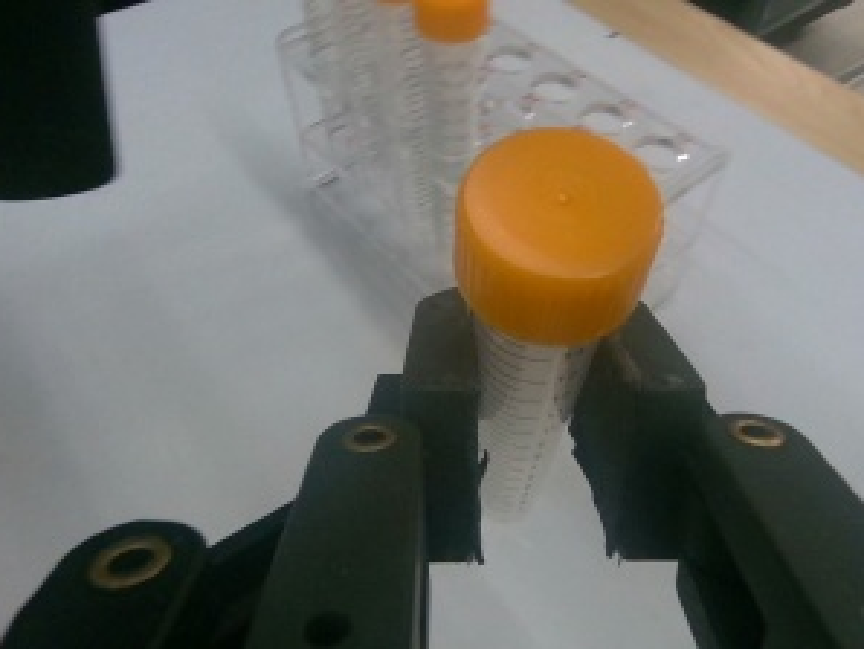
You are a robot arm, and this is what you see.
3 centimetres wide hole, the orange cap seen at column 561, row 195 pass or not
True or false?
true
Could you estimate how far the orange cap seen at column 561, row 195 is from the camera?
5.8 centimetres
